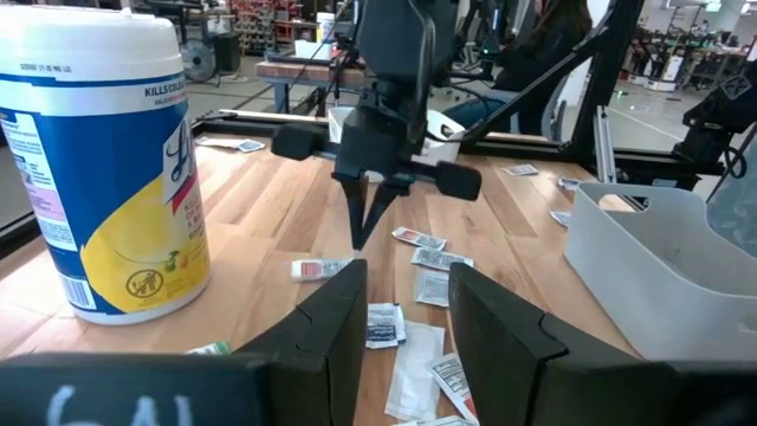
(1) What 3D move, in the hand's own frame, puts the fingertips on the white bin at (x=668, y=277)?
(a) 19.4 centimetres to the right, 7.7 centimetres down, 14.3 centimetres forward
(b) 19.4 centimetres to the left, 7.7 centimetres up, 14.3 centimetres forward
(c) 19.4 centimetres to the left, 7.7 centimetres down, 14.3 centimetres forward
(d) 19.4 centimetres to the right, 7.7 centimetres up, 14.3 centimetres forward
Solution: a
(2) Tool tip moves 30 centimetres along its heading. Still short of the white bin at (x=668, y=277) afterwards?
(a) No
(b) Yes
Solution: a
